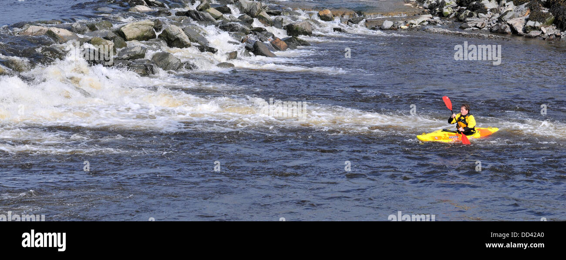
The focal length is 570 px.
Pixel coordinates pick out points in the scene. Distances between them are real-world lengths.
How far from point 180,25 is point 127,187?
1726cm

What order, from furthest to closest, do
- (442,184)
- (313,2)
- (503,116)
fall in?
(313,2)
(503,116)
(442,184)

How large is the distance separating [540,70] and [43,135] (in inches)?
663

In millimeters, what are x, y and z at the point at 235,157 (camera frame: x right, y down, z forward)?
(-866, 511, 10398)

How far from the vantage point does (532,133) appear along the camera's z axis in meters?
12.4

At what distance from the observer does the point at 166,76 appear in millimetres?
17703

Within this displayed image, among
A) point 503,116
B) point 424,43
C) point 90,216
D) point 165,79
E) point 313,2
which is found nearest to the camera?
point 90,216

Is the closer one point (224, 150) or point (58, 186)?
point (58, 186)

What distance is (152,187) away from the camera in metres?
8.73

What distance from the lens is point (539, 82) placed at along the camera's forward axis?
18.3 m

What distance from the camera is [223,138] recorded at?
11594 mm

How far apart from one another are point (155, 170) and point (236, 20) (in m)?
19.8

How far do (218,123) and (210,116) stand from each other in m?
0.62

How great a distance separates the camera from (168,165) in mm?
9828

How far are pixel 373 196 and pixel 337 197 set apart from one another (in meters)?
0.56

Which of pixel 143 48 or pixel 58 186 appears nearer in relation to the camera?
pixel 58 186

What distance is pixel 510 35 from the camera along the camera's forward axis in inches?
1123

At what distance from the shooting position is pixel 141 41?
69.1 ft

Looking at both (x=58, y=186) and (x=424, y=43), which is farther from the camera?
(x=424, y=43)

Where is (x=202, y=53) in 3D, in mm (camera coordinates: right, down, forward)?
(-3014, -2860, 21172)

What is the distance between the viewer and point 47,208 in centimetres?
770

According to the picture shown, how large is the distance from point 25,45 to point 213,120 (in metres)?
8.69
